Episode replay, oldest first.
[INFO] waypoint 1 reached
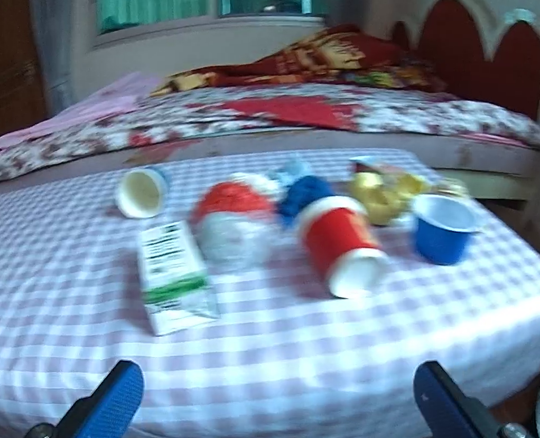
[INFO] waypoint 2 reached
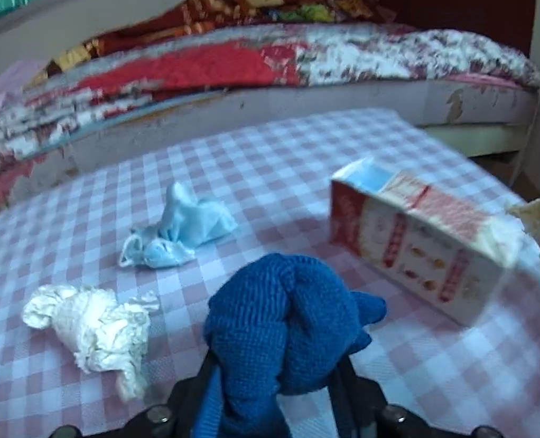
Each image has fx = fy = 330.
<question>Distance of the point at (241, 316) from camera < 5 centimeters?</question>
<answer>No</answer>
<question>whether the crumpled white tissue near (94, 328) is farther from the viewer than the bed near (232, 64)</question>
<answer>No</answer>
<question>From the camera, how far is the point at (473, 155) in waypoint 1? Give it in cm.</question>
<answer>Close to 82.0 centimeters.</answer>
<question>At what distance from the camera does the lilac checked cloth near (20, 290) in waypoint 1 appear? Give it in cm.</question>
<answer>Its depth is about 29.7 centimeters.</answer>
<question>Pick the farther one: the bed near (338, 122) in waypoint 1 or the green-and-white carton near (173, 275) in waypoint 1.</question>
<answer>The bed, by depth.</answer>
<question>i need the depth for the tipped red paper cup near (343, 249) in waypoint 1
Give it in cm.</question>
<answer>Close to 26.4 centimeters.</answer>
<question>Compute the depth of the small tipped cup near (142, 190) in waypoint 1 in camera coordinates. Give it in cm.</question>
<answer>44.1 centimeters or so.</answer>
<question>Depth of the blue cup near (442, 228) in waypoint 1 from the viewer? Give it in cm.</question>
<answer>About 29.1 centimeters.</answer>
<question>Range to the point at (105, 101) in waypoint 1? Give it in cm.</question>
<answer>117.3 centimeters, roughly.</answer>
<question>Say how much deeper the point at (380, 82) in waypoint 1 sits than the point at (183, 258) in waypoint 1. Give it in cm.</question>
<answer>Estimated 111.4 centimeters.</answer>
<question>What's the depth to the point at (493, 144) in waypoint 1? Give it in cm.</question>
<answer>The point at (493, 144) in waypoint 1 sits about 81.2 centimeters away.</answer>
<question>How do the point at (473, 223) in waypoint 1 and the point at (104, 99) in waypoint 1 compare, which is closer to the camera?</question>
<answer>The point at (473, 223) in waypoint 1 is in front.</answer>
